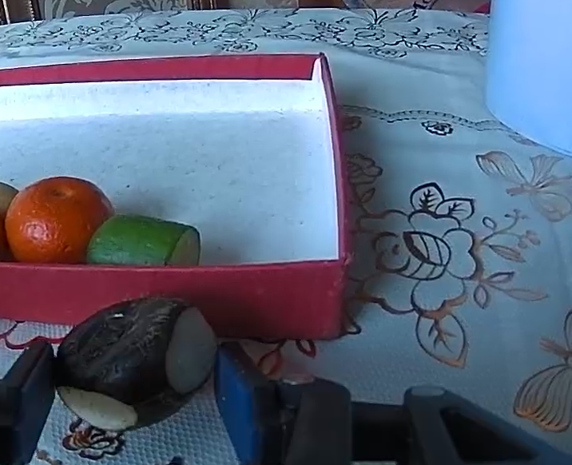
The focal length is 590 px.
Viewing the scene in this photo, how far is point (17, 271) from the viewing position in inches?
6.98

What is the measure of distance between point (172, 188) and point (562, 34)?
225mm

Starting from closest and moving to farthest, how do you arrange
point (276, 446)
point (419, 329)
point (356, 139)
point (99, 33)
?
point (276, 446)
point (419, 329)
point (356, 139)
point (99, 33)

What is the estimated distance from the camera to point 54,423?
162mm

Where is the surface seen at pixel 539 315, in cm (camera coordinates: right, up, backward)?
(9.5, -3.0, -20.4)

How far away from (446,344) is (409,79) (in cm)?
24.6

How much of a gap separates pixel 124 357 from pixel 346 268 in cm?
7.8

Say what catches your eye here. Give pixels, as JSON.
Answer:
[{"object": "dark water chestnut", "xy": [135, 357]}]

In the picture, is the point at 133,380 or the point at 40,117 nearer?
the point at 133,380

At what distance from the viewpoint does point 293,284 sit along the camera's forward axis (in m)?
0.180

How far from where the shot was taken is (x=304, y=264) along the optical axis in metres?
0.177

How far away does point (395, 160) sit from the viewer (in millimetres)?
298

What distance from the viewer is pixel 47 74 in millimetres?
332

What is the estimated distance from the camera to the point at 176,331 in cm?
13.0

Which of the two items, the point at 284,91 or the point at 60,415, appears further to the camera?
the point at 284,91

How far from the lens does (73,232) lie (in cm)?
20.4

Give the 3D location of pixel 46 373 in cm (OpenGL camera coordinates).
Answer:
(-5.0, -3.1, -11.7)
